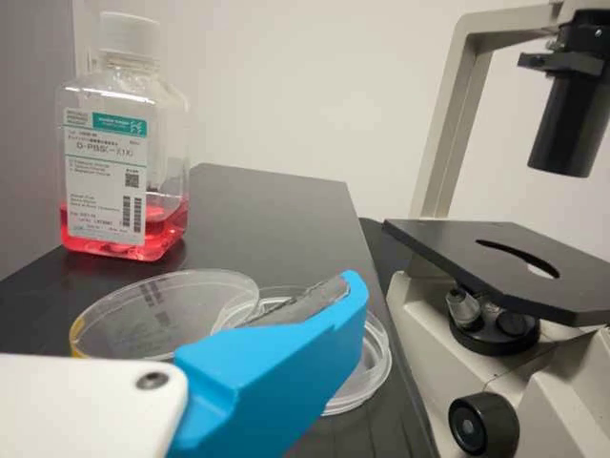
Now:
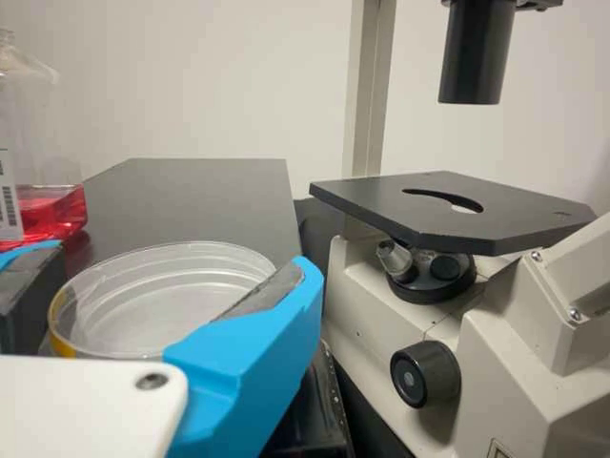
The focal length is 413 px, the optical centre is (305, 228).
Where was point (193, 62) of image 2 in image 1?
[266, 77]
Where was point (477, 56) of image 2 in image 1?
[575, 131]
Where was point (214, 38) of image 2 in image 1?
[289, 57]
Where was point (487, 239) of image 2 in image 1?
[570, 311]
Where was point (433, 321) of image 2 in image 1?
[494, 373]
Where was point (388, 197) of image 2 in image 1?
[462, 246]
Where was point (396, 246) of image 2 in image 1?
[466, 296]
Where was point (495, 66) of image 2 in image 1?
[591, 142]
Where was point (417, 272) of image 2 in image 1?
[483, 323]
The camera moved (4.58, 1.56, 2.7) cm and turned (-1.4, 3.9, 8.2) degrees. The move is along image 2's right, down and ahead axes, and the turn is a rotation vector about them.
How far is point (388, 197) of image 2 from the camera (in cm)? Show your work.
Same point in image 1: (462, 246)
Lens distortion: small
Corrected for the turn = (462, 246) rotated by (1.4, -3.9, -8.2) degrees = (431, 216)
Shift in x = 431 − 388 = 43 px
Pixels from centre = 431 − 305 = 126 px
Depth = (focal length × move right − pixels from centre × move ahead) / shift = (413 × 4.58 − 126 × 2.7) / 43 = (1891.54 − 340.2) / 43 = 1551.34 / 43 = 36.1 cm
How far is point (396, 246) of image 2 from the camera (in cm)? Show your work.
Same point in image 1: (466, 296)
Lens distortion: small
Corrected for the turn = (466, 296) rotated by (1.4, -3.9, -8.2) degrees = (441, 263)
Shift in x = 441 − 396 = 45 px
Pixels from centre = 441 − 305 = 136 px
Depth = (focal length × move right − pixels from centre × move ahead) / shift = (413 × 4.58 − 136 × 2.7) / 45 = (1891.54 − 367.2) / 45 = 1524.34 / 45 = 33.9 cm
